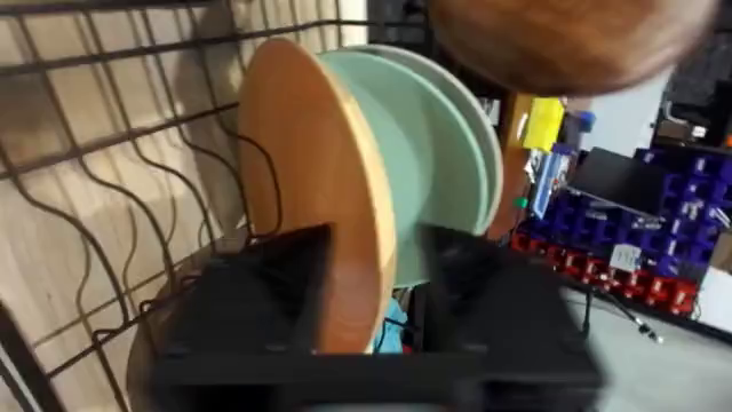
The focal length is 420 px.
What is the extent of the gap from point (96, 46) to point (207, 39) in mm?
67

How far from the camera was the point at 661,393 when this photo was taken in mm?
2191

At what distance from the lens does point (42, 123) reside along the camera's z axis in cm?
20.7

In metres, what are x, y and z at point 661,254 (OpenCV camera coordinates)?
(2.279, 0.429, 3.272)

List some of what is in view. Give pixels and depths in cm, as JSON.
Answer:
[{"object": "teal plate", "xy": [440, 149], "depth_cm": 26.6}, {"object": "rack", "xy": [103, 149], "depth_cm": 23.4}]

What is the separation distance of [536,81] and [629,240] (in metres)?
3.833

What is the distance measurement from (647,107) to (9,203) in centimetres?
371.3

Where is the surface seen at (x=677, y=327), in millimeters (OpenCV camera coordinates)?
(1562, 652, 2126)

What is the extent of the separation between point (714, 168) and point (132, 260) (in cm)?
388.2

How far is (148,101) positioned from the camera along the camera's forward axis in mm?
247

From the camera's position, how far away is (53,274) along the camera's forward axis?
8.94 inches

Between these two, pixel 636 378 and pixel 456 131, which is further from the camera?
pixel 636 378

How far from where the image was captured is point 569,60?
0.352ft

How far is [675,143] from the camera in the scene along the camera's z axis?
313.1cm

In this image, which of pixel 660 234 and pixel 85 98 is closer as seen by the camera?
pixel 85 98

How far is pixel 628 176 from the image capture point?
2.341 m

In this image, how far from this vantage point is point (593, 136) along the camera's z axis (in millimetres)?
3299

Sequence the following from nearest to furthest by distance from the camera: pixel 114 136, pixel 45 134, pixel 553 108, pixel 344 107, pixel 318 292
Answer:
pixel 318 292, pixel 344 107, pixel 45 134, pixel 114 136, pixel 553 108
